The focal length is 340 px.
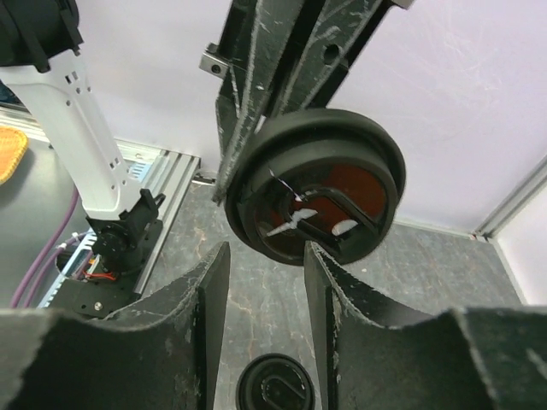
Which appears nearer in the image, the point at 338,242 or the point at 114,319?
the point at 114,319

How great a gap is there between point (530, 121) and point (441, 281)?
350mm

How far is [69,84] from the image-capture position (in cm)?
32.6

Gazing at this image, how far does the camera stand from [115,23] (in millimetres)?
589

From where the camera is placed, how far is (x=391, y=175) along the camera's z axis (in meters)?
0.146

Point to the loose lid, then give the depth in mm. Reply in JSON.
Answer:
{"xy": [342, 163], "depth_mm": 136}

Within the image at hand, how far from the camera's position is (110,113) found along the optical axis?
0.722m

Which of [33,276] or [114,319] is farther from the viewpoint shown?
[33,276]

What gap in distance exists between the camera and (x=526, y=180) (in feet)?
2.354

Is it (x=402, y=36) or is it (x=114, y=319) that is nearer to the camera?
(x=114, y=319)

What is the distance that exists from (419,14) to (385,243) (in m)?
0.423

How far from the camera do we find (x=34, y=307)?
18.65 inches

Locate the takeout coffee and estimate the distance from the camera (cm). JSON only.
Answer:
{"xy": [275, 387], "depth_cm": 36.3}

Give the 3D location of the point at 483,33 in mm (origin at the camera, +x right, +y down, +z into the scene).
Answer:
(346, -281, 540)

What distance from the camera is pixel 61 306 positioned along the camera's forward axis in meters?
0.477

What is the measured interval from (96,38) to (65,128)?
363 mm

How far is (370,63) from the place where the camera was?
1.940 ft

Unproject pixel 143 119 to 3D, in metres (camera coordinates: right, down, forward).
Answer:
(-0.280, -0.188, 0.724)

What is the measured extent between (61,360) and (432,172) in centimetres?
80.3
